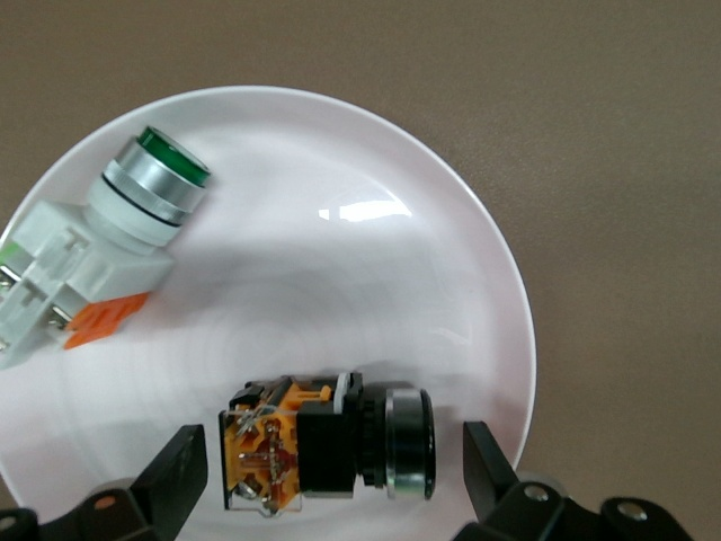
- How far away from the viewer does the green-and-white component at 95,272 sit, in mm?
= 123
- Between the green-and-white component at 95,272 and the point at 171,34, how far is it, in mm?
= 86
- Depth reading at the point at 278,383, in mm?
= 155
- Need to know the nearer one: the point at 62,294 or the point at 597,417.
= point at 62,294
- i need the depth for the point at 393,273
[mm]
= 152
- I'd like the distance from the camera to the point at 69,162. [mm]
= 134
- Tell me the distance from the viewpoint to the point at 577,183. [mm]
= 153
